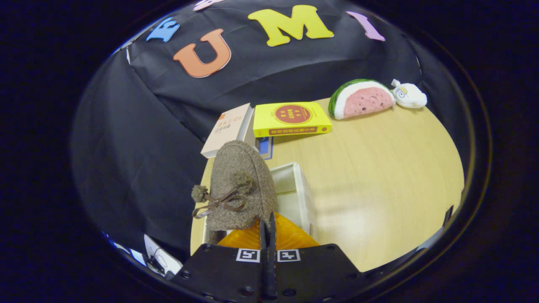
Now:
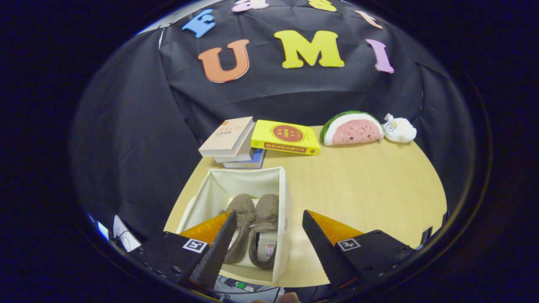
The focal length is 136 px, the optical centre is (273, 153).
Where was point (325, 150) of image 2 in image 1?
[338, 124]
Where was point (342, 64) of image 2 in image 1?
[331, 34]
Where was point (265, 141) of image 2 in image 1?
[269, 128]
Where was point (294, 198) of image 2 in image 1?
[314, 186]
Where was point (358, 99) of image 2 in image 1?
[360, 66]
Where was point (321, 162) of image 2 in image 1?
[336, 140]
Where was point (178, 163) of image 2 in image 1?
[188, 166]
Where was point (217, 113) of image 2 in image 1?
[212, 108]
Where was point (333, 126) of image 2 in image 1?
[341, 98]
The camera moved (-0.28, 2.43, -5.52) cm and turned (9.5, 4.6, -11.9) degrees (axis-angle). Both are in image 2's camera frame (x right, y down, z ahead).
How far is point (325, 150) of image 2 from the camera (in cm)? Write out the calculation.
Match in image 1: (338, 124)
Lens distortion: too large to triangulate
Estimated depth ≈ 54.7 cm
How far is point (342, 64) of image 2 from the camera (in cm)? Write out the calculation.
Match in image 1: (331, 34)
Lens distortion: too large to triangulate
Estimated depth ≈ 51.5 cm
